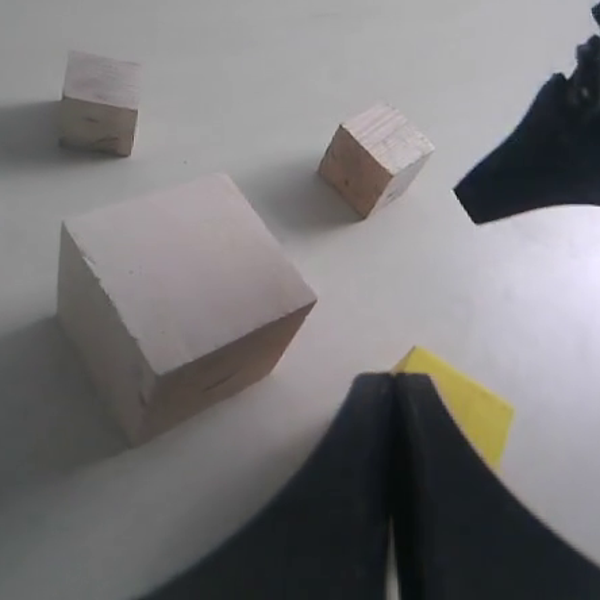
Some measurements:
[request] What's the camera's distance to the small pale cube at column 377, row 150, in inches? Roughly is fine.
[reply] 17
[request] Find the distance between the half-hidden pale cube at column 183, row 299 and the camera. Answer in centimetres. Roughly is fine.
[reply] 28
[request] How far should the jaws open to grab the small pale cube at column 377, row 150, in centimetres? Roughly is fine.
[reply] 7
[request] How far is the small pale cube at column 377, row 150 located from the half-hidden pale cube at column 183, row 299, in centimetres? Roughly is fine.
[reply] 19
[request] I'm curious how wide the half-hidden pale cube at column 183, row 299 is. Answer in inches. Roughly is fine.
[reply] 4
